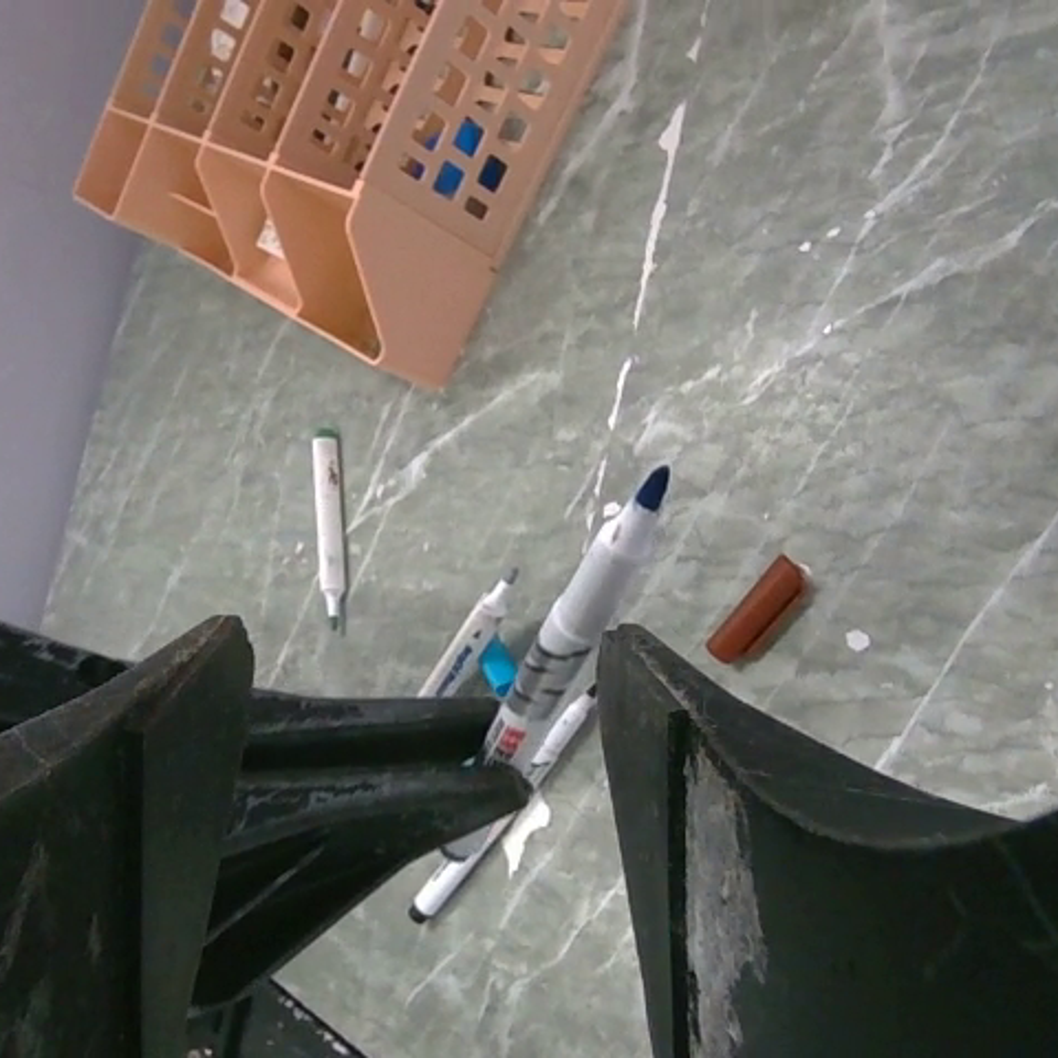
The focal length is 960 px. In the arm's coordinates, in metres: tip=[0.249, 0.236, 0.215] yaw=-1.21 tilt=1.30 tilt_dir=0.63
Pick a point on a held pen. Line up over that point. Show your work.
Held pen: pixel (589, 596)
Going straight down, the gripper lands at: (911, 743)
Gap right in the image ≈ 0.020 m (measured parallel to the ground, though from here the point appears left of the landing spot)
Gap up in the image ≈ 0.007 m
Image right, in the arm's axes = (cos(yaw), sin(yaw)) = (cos(-1.21), sin(-1.21)) = (0.353, -0.936)
Image up, in the arm's axes = (-sin(yaw), cos(yaw)) = (0.936, 0.353)
Move = gap right × image right + gap up × image up = 0.020 × (0.353, -0.936) + 0.007 × (0.936, 0.353) = (0.014, -0.016) m
Goal = tip + move = (0.249, 0.236) + (0.014, -0.016) = (0.263, 0.220) m
Length of the move = √(0.014² + (-0.016)²) = 0.021 m
Lined up to begin with (within 0.02 m)? 0.021 ≥ 0.02, so no
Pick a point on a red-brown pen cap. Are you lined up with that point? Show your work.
Red-brown pen cap: pixel (759, 609)
Going straight down, the gripper lands at: (911, 743)
Gap right in the image ≈ -0.040 m
Gap up in the image ≈ 0.046 m
Image right, in the arm's axes = (cos(yaw), sin(yaw)) = (cos(-1.21), sin(-1.21)) = (0.353, -0.936)
Image up, in the arm's axes = (-sin(yaw), cos(yaw)) = (0.936, 0.353)
Move = gap right × image right + gap up × image up = -0.040 × (0.353, -0.936) + 0.046 × (0.936, 0.353) = (0.029, 0.054) m
Goal = tip + move = (0.249, 0.236) + (0.029, 0.054) = (0.278, 0.290) m
Length of the move = √(0.029² + 0.054²) = 0.061 m
Lined up (within 0.02 m)? 0.061 ≥ 0.02, so no
